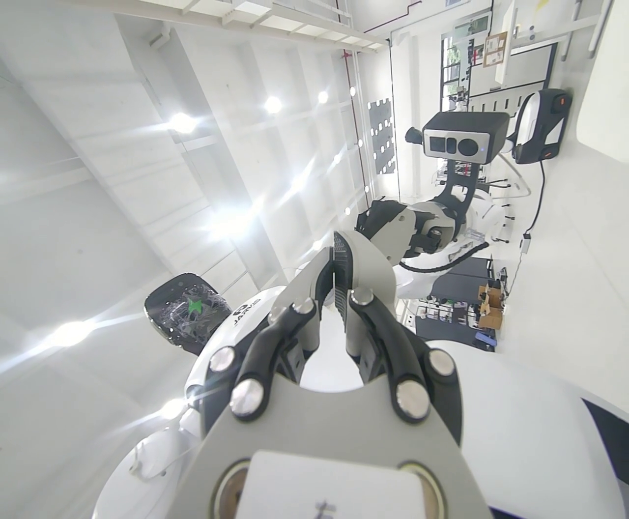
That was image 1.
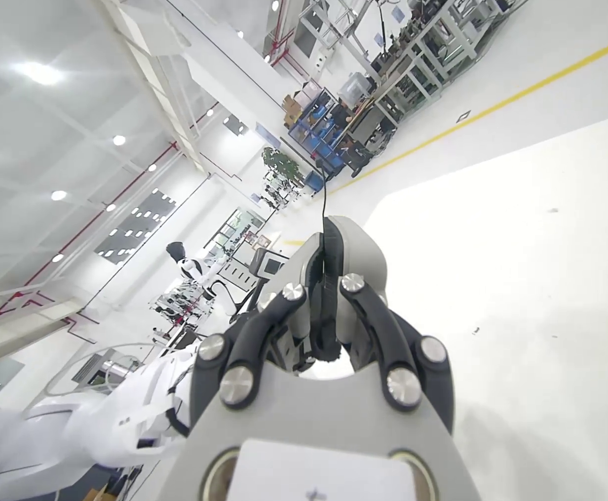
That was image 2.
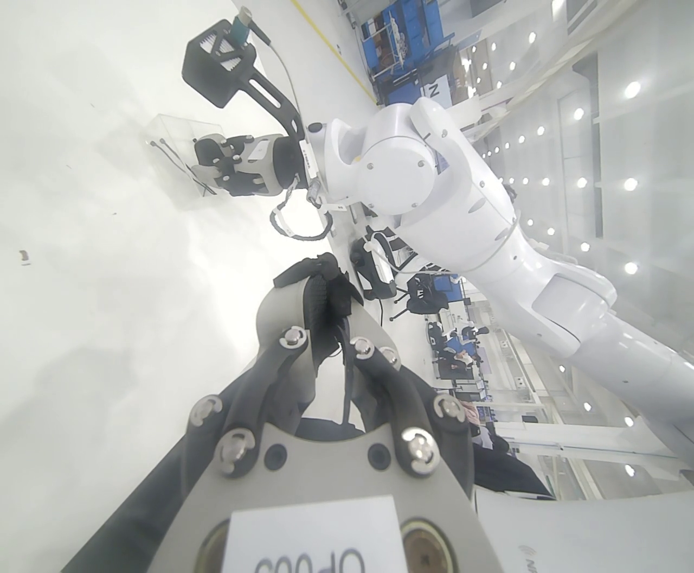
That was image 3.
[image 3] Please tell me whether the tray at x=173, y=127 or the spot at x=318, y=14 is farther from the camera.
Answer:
the spot at x=318, y=14
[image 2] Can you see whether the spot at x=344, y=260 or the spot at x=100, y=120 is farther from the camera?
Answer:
the spot at x=100, y=120
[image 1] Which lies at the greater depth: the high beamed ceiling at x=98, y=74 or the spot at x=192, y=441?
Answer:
the high beamed ceiling at x=98, y=74
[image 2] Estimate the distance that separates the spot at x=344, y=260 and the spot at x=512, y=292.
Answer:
0.32 m
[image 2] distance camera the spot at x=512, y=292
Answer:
0.27 m
